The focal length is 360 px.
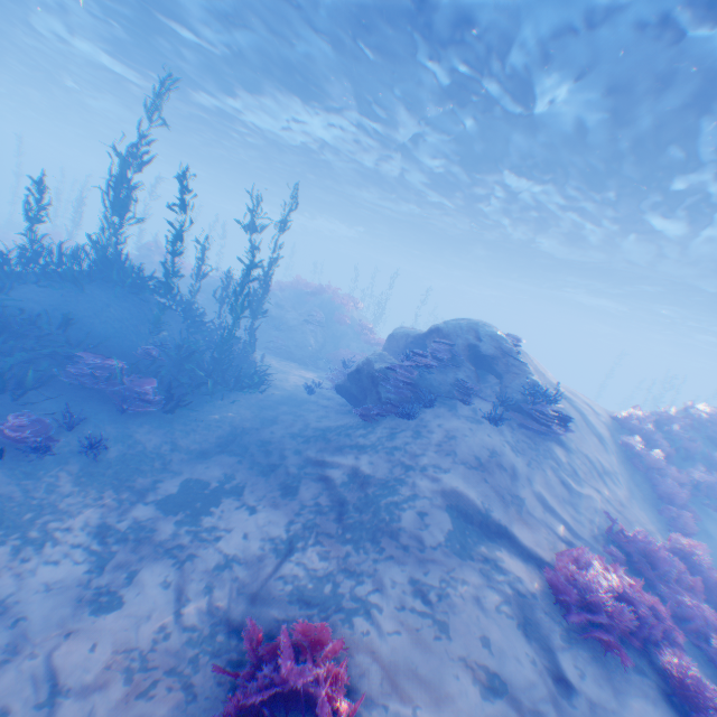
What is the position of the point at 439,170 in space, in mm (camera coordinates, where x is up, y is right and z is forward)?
(10837, 4691, 20703)

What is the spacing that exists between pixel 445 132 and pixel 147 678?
19.9 metres

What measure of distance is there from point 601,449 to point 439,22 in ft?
44.5

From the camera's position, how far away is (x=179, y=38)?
1611cm

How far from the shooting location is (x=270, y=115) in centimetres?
2095

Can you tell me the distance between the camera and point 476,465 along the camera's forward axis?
8.05 m

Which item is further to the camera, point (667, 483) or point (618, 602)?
point (667, 483)

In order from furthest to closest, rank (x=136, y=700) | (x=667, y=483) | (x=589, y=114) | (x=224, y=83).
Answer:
(x=224, y=83) > (x=589, y=114) > (x=667, y=483) > (x=136, y=700)

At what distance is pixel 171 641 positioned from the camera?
4855 millimetres

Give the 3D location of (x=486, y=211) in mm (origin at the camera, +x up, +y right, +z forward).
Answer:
(10081, 8778, 24531)

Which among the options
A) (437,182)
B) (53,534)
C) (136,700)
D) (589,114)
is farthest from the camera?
(437,182)

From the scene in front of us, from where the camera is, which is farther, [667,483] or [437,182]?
[437,182]

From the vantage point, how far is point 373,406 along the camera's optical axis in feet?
32.9

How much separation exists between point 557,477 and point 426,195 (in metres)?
22.1

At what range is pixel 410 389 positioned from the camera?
10234 mm

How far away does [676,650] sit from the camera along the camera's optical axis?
544cm

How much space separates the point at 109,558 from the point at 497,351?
10478 mm

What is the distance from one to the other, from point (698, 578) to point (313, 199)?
3912 centimetres

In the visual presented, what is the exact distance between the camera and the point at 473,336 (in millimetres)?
11352

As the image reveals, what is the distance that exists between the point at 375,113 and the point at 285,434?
51.3 feet

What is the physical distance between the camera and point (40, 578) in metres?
5.48

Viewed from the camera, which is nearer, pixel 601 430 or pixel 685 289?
pixel 601 430

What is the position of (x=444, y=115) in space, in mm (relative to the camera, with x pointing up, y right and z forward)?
(10318, 3646, 15250)
